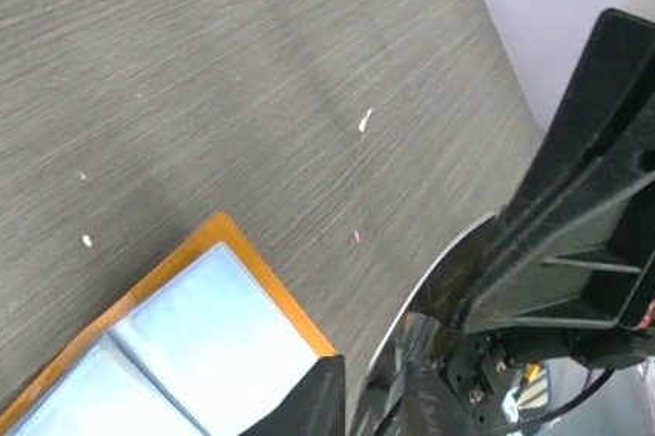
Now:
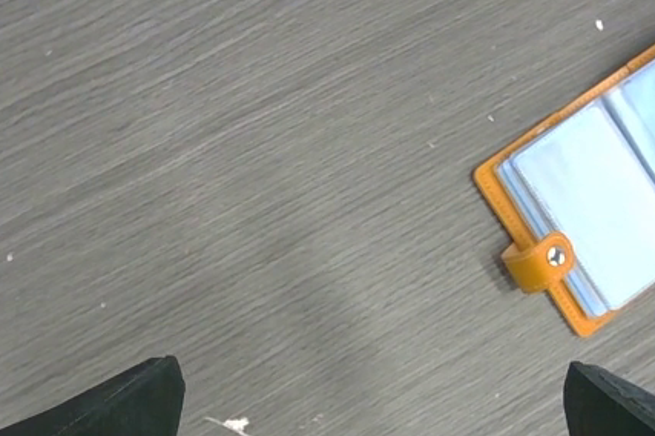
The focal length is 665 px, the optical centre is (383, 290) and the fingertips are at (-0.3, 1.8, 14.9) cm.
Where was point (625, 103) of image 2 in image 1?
[137, 336]
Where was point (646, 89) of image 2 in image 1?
[158, 319]
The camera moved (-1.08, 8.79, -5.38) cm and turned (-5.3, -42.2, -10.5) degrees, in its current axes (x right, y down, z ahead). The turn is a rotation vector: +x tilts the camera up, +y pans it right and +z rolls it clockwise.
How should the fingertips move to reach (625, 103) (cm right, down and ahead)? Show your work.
Same point in image 1: (137, 336)
Lens distortion: small
Without the rotation = (137, 336) rotated by (5.3, 42.2, 10.5) degrees = (649, 273)
Shift in y = 273 - 103 = 170 px
Pixels from centre = 273 - 290 = -17 px
Depth = (focal length * move down - pixels from centre * move ahead) / shift = (665 * 8.79 - (-17) * (-5.38)) / 170 = (5845.35 - 91.46) / 170 = 5753.89 / 170 = 33.8 cm
Right of the camera = (x - centre x) * depth / focal length = (625 - 383) * 33.8 / 665 = 12.3 cm
Down from the camera = (y - centre y) * depth / focal length = (103 - 290) * 33.8 / 665 = -9.5 cm
From the fingertips = (right, down, depth) - fingertips = (12.3, -9.5, 33.8) - (-0.3, 1.8, 14.9) = (12.6, -11.3, 18.9) cm
Between the fingers? no
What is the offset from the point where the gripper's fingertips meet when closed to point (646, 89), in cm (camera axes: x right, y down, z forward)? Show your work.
Same point in image 1: (158, 319)
Lens distortion: small
Without the rotation = (158, 319) rotated by (5.3, 42.2, 10.5) degrees = (674, 260)
Shift in y = 260 - 89 = 171 px
Pixels from centre = 260 - 290 = -30 px
Depth = (focal length * move down - pixels from centre * move ahead) / shift = (665 * 8.79 - (-30) * (-5.38)) / 171 = (5845.35 - 161.4) / 171 = 5683.95 / 171 = 33.2 cm
Right of the camera = (x - centre x) * depth / focal length = (646 - 383) * 33.2 / 665 = 13.1 cm
Down from the camera = (y - centre y) * depth / focal length = (89 - 290) * 33.2 / 665 = -10.0 cm
From the fingertips = (right, down, depth) - fingertips = (13.1, -10.0, 33.2) - (-0.3, 1.8, 14.9) = (13.4, -11.8, 18.3) cm
Between the fingers? no
